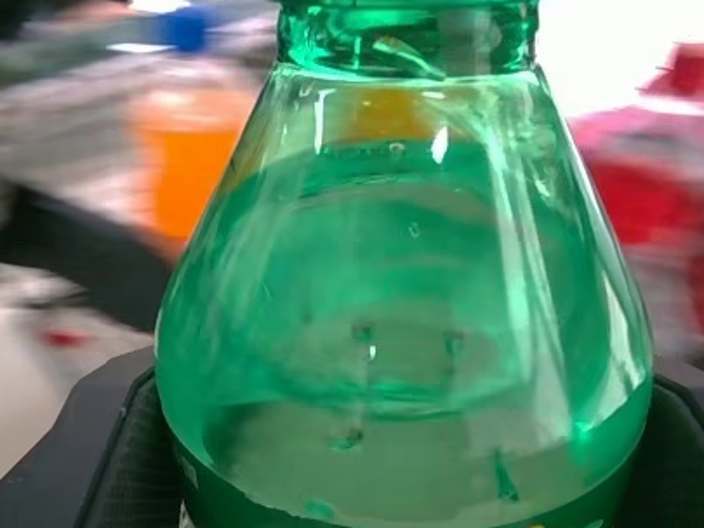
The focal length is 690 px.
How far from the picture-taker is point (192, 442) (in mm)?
69

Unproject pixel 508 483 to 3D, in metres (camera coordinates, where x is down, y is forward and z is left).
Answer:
(0.021, 0.063, -0.015)

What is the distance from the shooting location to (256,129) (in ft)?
0.249

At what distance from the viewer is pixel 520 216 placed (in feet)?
0.226

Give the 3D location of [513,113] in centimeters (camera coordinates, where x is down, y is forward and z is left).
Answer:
(-1.5, 6.9, -1.6)

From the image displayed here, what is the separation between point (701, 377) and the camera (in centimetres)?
7.7

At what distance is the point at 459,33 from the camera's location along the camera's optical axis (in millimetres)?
64

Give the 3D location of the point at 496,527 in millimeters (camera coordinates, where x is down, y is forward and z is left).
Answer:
(25, 63, -14)

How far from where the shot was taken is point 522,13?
66 millimetres

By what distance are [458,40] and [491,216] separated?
1.7cm

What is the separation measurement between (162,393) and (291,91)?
3.5 cm

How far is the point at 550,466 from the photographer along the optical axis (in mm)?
64

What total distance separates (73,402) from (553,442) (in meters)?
0.049

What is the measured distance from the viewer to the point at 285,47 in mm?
72

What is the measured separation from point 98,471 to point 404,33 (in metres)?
0.049

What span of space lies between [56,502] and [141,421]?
1.5 centimetres

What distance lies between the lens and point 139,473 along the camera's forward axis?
0.069m
